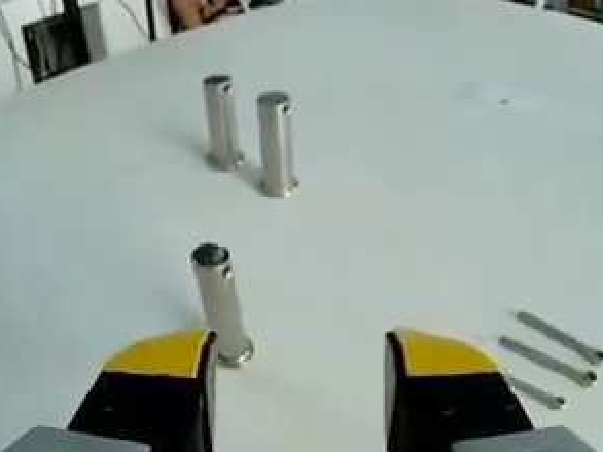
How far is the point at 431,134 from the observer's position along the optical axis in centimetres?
34.1

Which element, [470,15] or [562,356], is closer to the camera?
[562,356]

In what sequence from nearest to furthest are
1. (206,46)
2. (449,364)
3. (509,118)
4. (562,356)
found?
(449,364) → (562,356) → (509,118) → (206,46)

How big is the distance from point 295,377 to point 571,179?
24.6cm

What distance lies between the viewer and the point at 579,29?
2.141 ft

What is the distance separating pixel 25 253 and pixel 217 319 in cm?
15.7

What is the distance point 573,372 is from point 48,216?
0.322 metres

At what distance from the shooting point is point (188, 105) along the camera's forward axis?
400 mm

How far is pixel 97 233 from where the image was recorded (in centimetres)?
25.4

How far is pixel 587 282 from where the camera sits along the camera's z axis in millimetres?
208

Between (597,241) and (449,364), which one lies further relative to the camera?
(597,241)

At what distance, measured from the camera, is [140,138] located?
350 millimetres

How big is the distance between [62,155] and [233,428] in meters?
0.279

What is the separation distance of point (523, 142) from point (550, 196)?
0.252ft

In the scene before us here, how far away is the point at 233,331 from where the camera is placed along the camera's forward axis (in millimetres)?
173

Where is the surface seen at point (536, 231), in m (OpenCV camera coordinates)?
(0.144, 0.009, 0.244)

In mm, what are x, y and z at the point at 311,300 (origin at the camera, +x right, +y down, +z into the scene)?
(5, 37, 215)

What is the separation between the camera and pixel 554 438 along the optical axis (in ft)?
0.202

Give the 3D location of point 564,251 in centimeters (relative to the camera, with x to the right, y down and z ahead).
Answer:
(15.6, 2.2, 22.8)

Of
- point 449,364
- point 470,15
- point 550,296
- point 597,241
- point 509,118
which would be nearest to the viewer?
point 449,364

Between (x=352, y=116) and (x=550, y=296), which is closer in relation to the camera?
(x=550, y=296)

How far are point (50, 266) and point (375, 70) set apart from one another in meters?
0.381

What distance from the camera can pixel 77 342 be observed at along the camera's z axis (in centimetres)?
19.0
